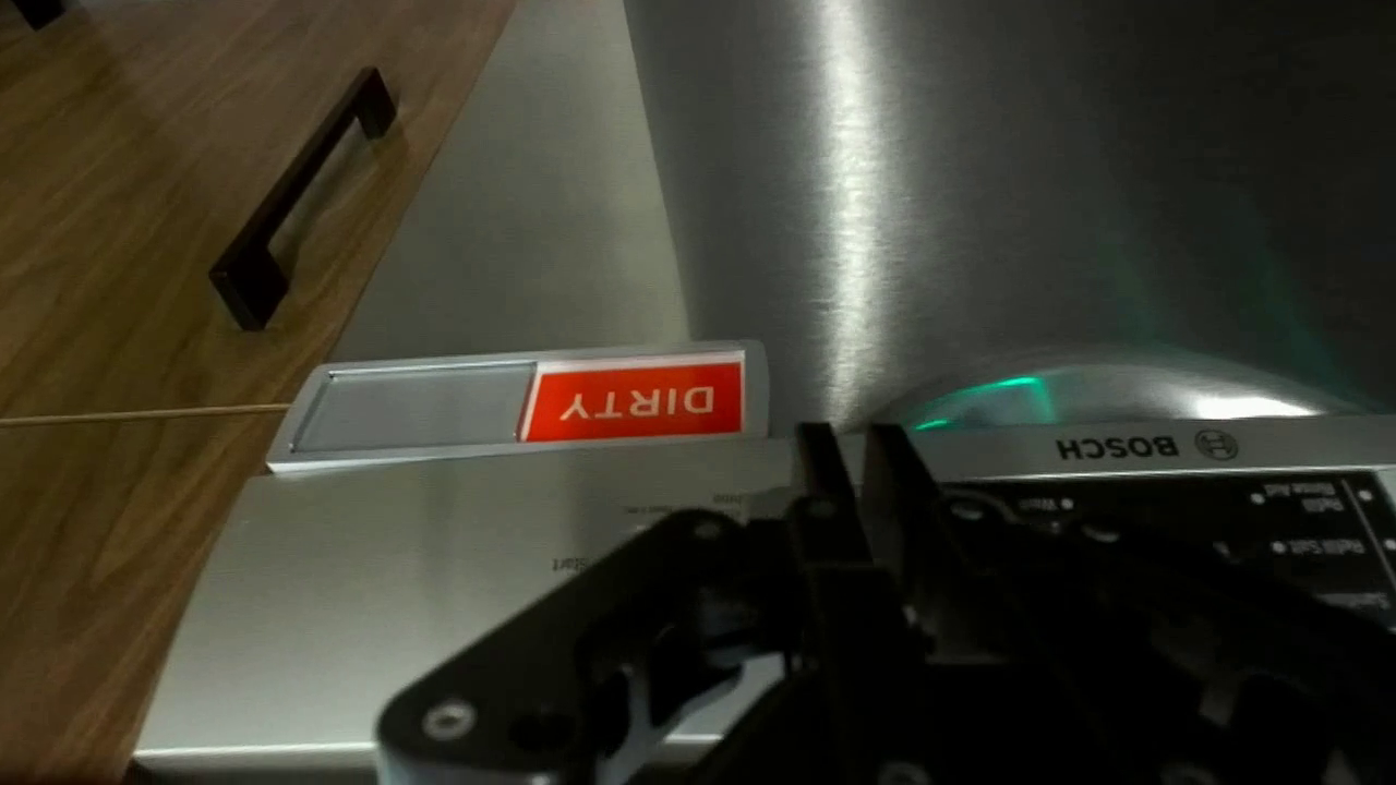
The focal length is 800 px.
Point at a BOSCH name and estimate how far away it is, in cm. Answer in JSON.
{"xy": [1121, 445], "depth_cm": 23.9}
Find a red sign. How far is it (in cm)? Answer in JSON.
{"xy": [647, 396], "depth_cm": 28.7}
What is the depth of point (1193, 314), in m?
0.300
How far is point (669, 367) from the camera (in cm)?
29.6
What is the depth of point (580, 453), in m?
0.262
